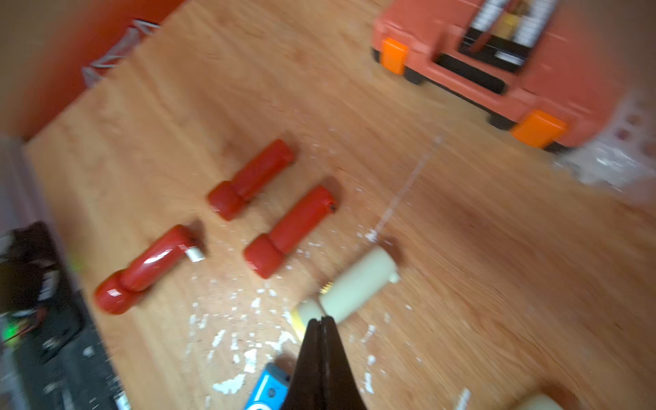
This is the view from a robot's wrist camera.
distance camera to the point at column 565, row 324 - 9.1 in
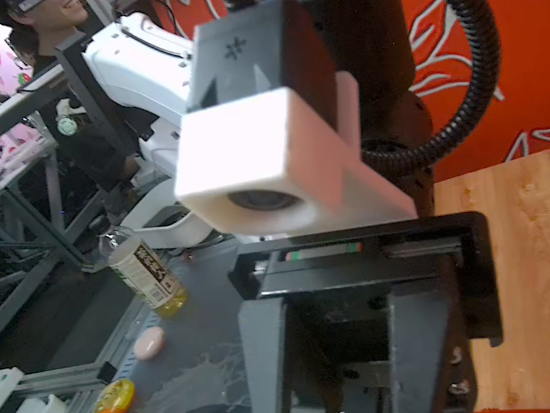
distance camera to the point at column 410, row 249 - 6.2 in
